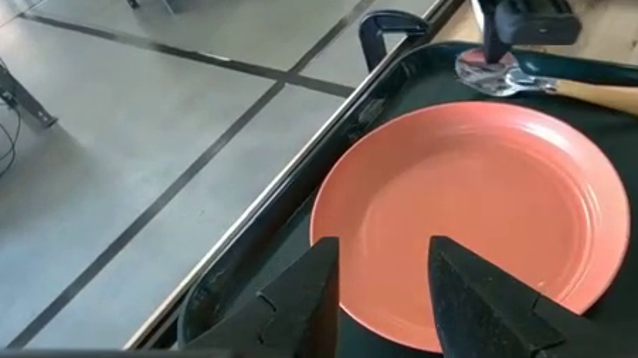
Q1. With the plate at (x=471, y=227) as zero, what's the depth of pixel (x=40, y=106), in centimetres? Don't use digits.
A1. Two hundred forty-eight centimetres.

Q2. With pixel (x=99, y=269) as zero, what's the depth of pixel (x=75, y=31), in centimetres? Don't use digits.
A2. Two hundred six centimetres.

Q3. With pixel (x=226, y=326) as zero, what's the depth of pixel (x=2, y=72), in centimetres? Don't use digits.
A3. Two hundred sixty-one centimetres.

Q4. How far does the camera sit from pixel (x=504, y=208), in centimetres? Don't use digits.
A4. Thirty-nine centimetres.

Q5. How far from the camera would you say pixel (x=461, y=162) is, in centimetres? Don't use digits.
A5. Forty-four centimetres.

